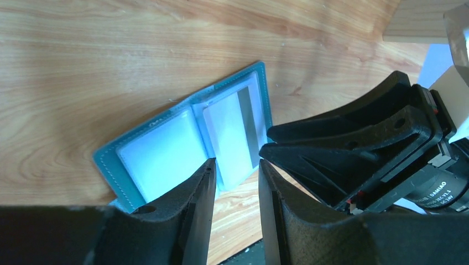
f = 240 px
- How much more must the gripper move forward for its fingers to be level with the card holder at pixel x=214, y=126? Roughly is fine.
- 5 centimetres
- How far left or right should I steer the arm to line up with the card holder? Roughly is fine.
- left by 2 centimetres
